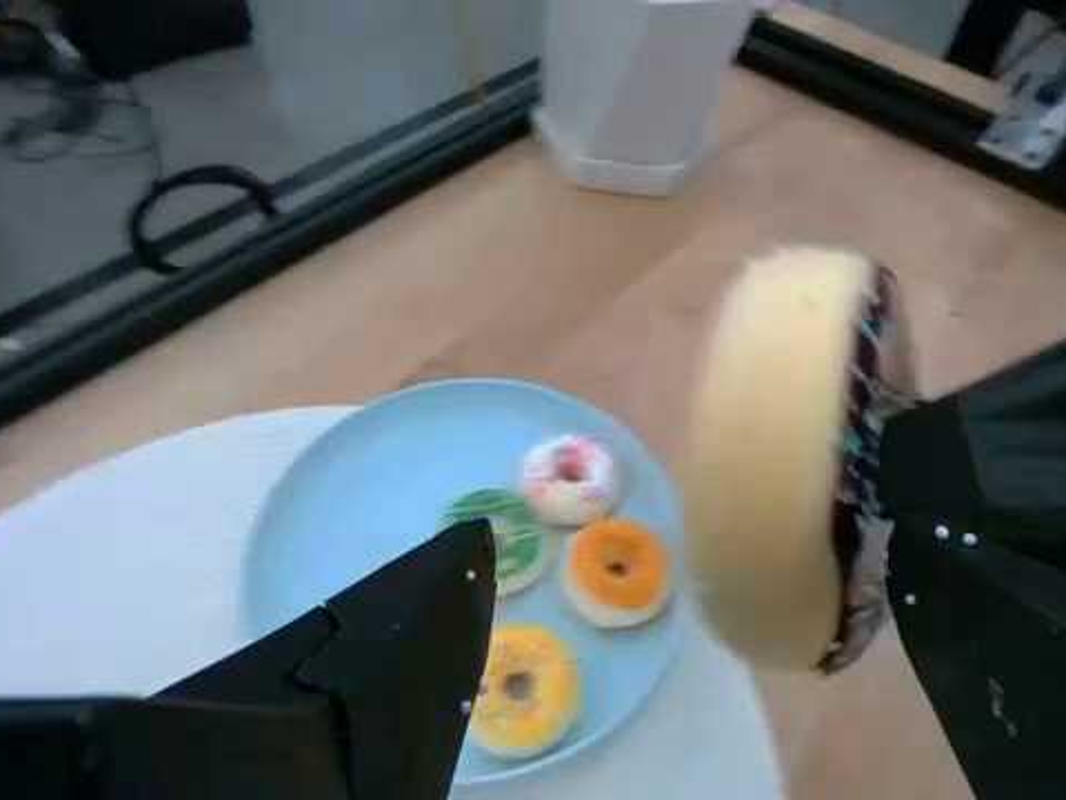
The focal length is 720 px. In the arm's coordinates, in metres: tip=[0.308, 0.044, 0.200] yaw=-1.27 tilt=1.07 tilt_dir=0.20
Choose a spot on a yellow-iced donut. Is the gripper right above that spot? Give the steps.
Yellow-iced donut: pixel (531, 696)
Going straight down, the gripper lands: below the image
Gap right in the image ≈ -0.012 m
Gap up in the image ≈ 0.039 m
Image right, in the arm's axes = (cos(yaw), sin(yaw)) = (cos(-1.27), sin(-1.27)) = (0.296, -0.955)
Image up, in the arm's axes = (-sin(yaw), cos(yaw)) = (0.955, 0.296)
Move = gap right * image right + gap up * image up = -0.012 * (0.296, -0.955) + 0.039 * (0.955, 0.296) = (0.034, 0.023) m
Goal = tip + move = (0.308, 0.044) + (0.034, 0.023) = (0.342, 0.067) m
Length of the move = sqrt(0.034^2 + 0.023^2) = 0.041 m
Lined up (within 0.02 m)? 0.041 >= 0.02, so no
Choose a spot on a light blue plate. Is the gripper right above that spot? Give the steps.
Light blue plate: pixel (438, 441)
Going straight down, the gripper lands: below the image
Gap right in the image ≈ -0.067 m
Gap up in the image ≈ 0.163 m
Image right, in the arm's axes = (cos(yaw), sin(yaw)) = (cos(-1.27), sin(-1.27)) = (0.296, -0.955)
Image up, in the arm's axes = (-sin(yaw), cos(yaw)) = (0.955, 0.296)
Move = gap right * image right + gap up * image up = -0.067 * (0.296, -0.955) + 0.163 * (0.955, 0.296) = (0.136, 0.112) m
Goal = tip + move = (0.308, 0.044) + (0.136, 0.112) = (0.444, 0.156) m
Length of the move = sqrt(0.136^2 + 0.112^2) = 0.176 m
Lined up (within 0.02 m)? 0.176 >= 0.02, so no
